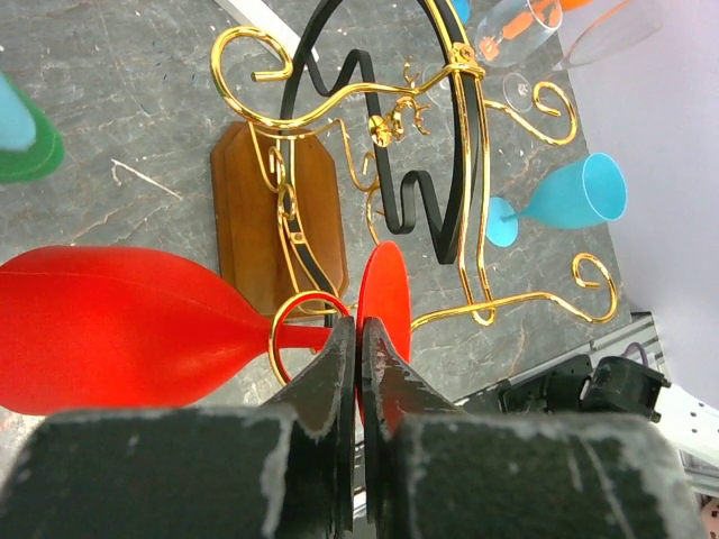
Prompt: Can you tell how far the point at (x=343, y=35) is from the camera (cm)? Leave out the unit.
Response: 55.3

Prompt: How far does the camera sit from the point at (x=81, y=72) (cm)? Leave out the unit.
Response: 39.9

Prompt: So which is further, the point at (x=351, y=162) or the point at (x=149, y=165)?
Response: point at (x=351, y=162)

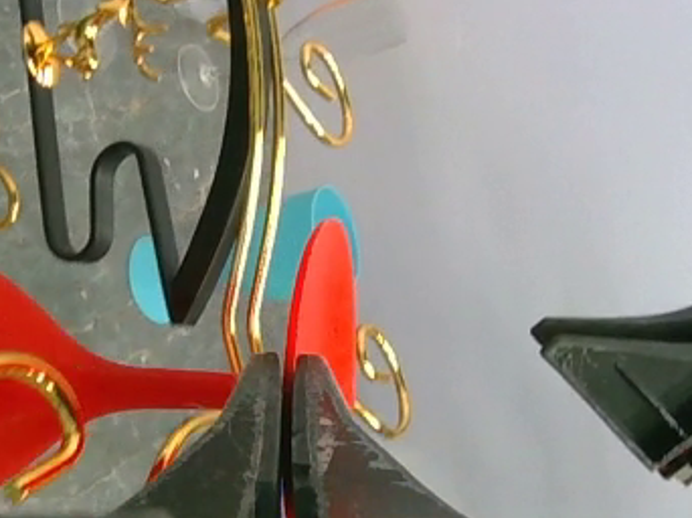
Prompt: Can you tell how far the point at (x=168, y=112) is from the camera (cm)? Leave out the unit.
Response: 71.7

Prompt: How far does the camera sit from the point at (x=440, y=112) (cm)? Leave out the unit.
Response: 89.8

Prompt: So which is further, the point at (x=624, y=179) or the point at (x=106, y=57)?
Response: point at (x=624, y=179)

